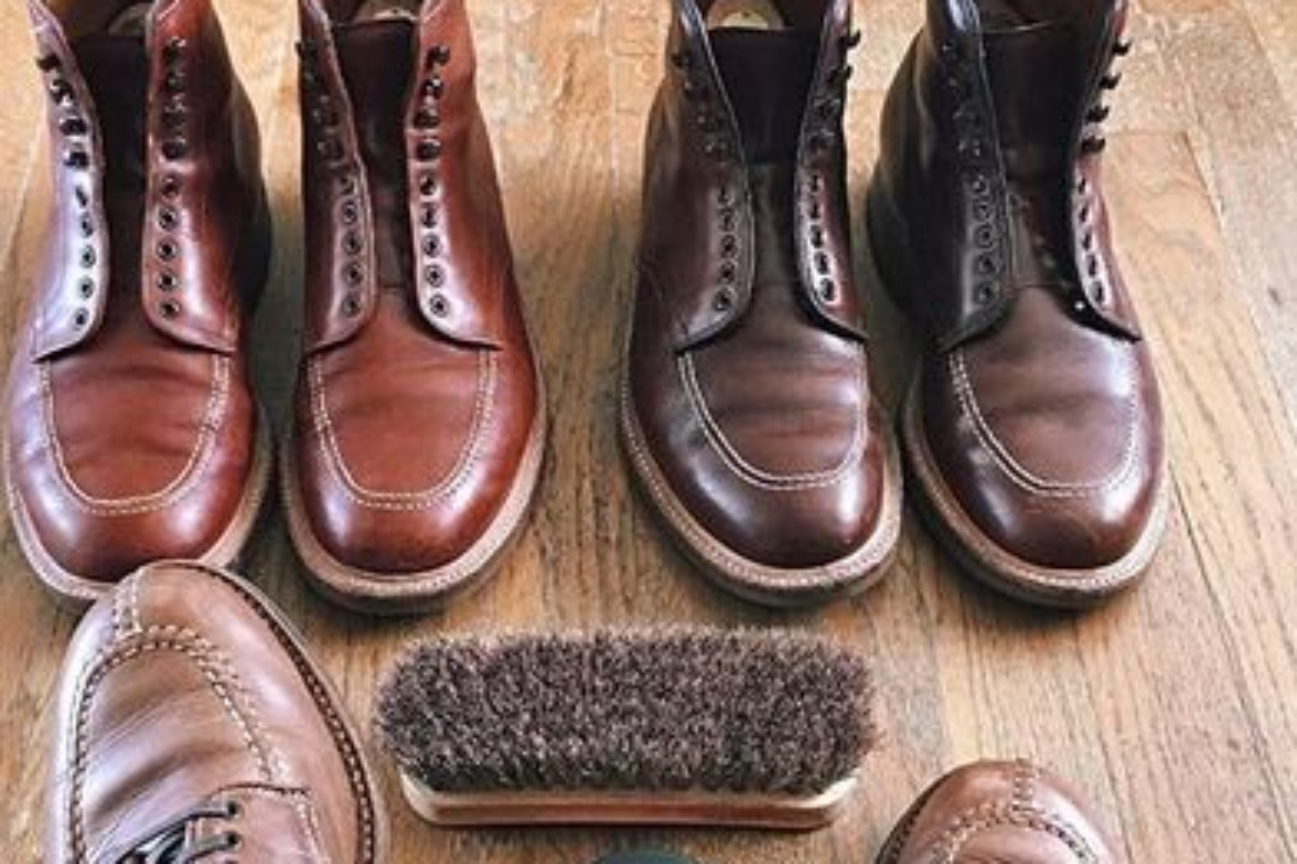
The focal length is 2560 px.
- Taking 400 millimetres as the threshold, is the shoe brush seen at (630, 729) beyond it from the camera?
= Yep.
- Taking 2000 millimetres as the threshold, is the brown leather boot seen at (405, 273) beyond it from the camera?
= Nope.
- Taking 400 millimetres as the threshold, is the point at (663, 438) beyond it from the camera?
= Yep.
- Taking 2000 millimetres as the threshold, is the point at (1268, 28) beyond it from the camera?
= Nope.
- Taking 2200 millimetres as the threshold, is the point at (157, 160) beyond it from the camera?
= Nope.
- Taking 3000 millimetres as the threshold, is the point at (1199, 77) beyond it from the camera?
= Nope.
